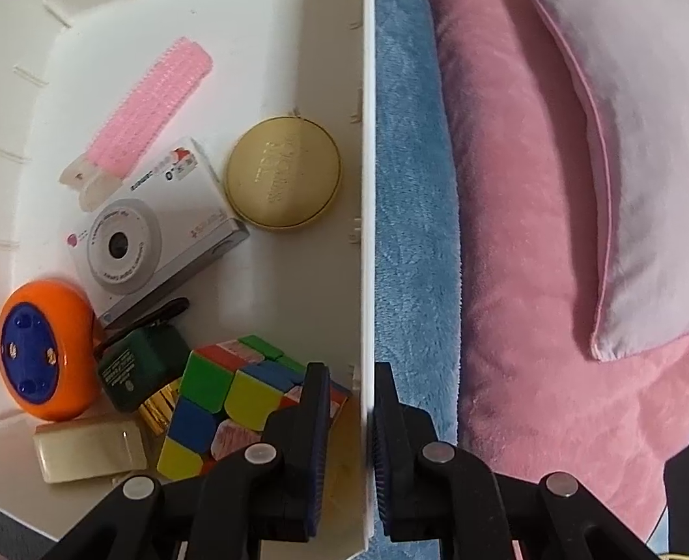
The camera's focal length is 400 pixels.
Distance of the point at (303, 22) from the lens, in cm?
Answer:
19.0 cm
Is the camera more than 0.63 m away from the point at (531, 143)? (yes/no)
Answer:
no
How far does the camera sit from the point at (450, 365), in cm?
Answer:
17.9 cm
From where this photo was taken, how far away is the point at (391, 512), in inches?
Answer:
2.7 in
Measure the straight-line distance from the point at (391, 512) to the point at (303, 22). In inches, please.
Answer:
8.9 in
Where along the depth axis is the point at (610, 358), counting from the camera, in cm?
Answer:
28.6 cm
